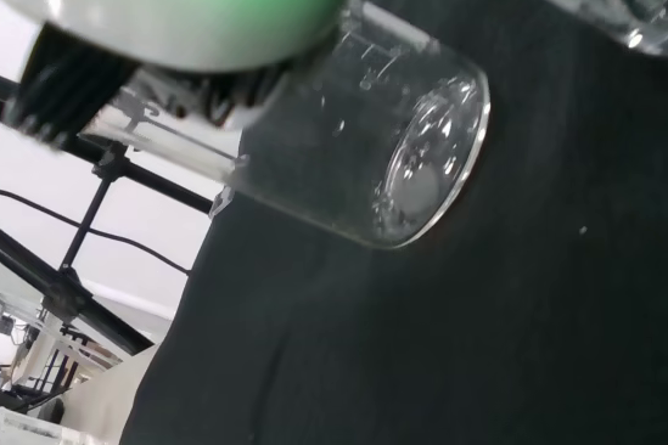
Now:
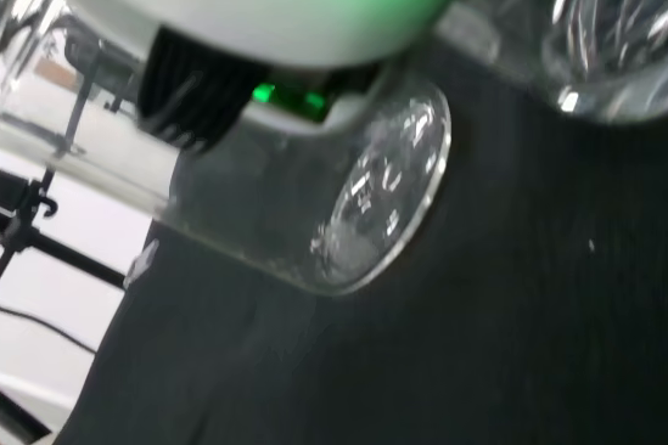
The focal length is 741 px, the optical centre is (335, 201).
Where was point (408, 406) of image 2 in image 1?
[442, 351]
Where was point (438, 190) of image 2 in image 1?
[478, 157]
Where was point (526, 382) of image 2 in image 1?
[532, 339]
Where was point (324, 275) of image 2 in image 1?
[380, 231]
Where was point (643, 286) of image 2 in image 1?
[624, 268]
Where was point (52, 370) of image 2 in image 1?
[148, 283]
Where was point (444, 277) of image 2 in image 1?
[476, 243]
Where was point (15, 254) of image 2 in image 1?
[111, 183]
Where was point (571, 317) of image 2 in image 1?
[569, 289]
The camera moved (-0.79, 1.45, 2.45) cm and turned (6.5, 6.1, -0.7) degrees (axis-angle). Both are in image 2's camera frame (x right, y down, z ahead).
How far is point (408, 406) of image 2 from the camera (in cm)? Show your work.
Same point in image 1: (442, 351)
Lens distortion: small
Without the rotation = (442, 351) rotated by (-6.5, -6.1, 0.7) degrees = (362, 440)
Shift in x = 362 − 408 = -46 px
Pixels from centre = 362 − 335 = 27 px
Depth = (focal length × move right − pixels from centre × move ahead) ÷ shift = (741 × (-0.79) − 27 × 2.45) ÷ (-46) = (-585.39 − 66.15) ÷ (-46) = -651.54 ÷ (-46) = 14.2 cm
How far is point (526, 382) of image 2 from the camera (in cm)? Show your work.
Same point in image 1: (532, 339)
Lens distortion: small
Without the rotation = (532, 339) rotated by (-6.5, -6.1, 0.7) degrees = (452, 426)
Shift in x = 452 − 526 = -74 px
Pixels from centre = 452 − 335 = 117 px
Depth = (focal length × move right − pixels from centre × move ahead) ÷ shift = (741 × (-0.79) − 117 × 2.45) ÷ (-74) = (-585.39 − 286.65) ÷ (-74) = -872.04 ÷ (-74) = 11.8 cm
